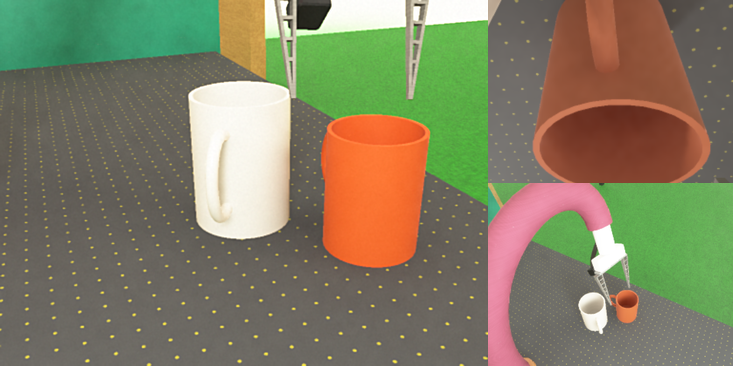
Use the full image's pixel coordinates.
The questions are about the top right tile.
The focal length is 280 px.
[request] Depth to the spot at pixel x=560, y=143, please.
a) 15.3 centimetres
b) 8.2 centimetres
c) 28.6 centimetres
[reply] a) 15.3 centimetres
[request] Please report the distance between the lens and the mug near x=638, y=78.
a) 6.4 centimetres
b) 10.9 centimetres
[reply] b) 10.9 centimetres
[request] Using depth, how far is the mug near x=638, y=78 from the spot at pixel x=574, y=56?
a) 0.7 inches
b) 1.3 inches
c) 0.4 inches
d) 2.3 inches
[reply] b) 1.3 inches
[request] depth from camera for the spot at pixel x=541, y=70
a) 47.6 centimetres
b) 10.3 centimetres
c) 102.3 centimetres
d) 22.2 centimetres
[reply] d) 22.2 centimetres
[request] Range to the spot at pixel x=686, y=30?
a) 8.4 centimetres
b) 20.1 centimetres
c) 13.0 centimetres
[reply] b) 20.1 centimetres
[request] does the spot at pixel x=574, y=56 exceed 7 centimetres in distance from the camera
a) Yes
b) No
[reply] a) Yes
